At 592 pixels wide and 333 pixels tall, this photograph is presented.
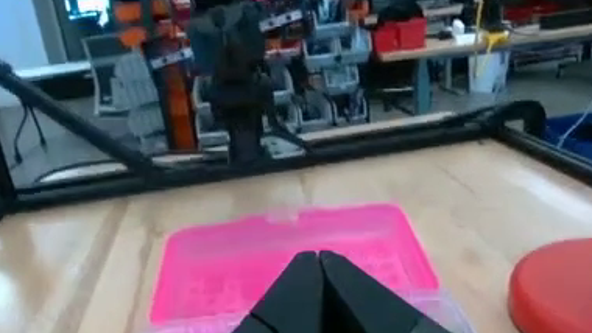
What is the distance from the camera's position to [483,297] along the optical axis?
39.9 centimetres

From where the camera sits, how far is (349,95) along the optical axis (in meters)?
2.33

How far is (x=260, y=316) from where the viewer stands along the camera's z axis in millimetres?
72

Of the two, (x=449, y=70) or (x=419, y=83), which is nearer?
(x=419, y=83)

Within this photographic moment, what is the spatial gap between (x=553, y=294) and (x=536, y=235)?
0.14m

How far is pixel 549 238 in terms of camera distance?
1.551 feet

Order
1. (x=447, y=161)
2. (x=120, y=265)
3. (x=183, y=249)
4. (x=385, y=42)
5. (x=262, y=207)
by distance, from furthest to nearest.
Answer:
1. (x=385, y=42)
2. (x=447, y=161)
3. (x=262, y=207)
4. (x=120, y=265)
5. (x=183, y=249)

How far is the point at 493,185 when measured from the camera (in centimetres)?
59.8

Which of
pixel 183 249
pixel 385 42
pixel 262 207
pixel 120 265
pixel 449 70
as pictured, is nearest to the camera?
pixel 183 249

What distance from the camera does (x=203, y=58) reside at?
52.5 cm

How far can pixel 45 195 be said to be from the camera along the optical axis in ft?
2.30

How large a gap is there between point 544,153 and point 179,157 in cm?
51.4

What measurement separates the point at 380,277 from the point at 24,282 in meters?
0.36

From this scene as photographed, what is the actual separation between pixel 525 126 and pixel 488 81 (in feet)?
10.52

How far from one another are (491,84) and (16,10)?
156.96 inches

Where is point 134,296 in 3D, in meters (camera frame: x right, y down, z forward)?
(-0.149, 0.120, 0.453)

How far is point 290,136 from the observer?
76.5 centimetres

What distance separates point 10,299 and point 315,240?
30.3 cm

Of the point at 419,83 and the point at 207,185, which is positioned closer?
the point at 207,185

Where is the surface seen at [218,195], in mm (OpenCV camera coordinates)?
(-104, 39, 669)

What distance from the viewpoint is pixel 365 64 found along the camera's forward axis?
7.492 feet

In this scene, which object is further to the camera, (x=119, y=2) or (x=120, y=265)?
(x=119, y=2)

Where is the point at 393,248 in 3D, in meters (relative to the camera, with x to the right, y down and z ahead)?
(0.082, 0.070, 0.433)
